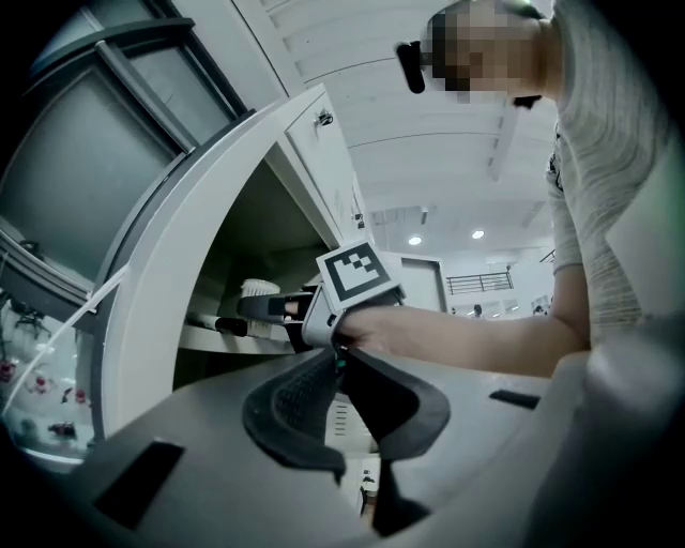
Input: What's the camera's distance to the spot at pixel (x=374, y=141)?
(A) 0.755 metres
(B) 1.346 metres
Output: (B) 1.346 metres
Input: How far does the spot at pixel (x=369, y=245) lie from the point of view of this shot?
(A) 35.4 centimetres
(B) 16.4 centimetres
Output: (B) 16.4 centimetres
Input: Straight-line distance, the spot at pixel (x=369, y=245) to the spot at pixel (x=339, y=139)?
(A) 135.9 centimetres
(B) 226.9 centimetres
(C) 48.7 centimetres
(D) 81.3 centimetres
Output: (C) 48.7 centimetres
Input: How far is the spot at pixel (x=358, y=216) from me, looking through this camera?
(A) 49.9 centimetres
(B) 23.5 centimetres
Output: (A) 49.9 centimetres
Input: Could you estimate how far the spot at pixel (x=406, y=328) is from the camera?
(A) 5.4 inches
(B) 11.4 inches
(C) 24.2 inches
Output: (A) 5.4 inches
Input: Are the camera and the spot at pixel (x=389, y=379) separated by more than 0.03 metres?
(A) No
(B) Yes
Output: (B) Yes
